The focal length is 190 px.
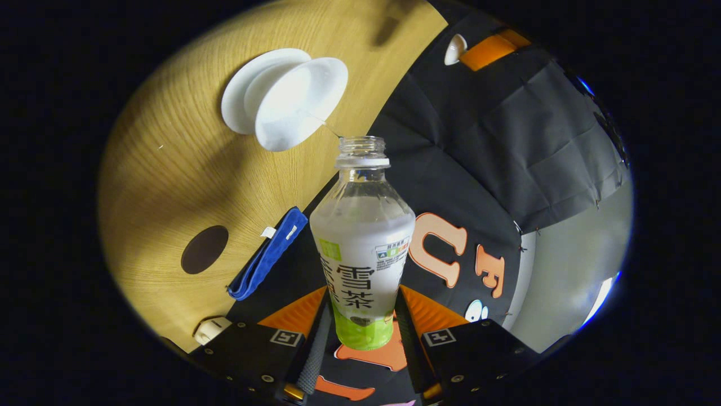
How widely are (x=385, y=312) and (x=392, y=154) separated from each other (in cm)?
72.4

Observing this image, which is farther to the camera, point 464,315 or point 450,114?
point 450,114

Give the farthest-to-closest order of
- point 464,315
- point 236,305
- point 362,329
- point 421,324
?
point 464,315
point 236,305
point 362,329
point 421,324

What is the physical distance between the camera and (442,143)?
775mm

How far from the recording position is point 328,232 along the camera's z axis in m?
0.072

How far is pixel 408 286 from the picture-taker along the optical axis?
52.3 cm

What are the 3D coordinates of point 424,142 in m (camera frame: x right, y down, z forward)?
(0.303, -0.363, 0.786)

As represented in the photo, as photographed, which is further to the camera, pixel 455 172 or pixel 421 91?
pixel 455 172

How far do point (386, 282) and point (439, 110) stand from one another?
868mm

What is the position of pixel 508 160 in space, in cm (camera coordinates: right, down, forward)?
(75.6, -27.8, 67.4)

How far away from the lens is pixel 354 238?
6.9cm

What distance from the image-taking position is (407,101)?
671 millimetres

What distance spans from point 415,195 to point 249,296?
70.8cm

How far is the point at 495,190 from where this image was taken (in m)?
0.820

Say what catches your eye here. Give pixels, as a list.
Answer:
- water bottle [362,247]

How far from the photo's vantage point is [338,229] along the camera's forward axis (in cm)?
7.1

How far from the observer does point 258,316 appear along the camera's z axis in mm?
367

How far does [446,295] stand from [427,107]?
2.960 ft
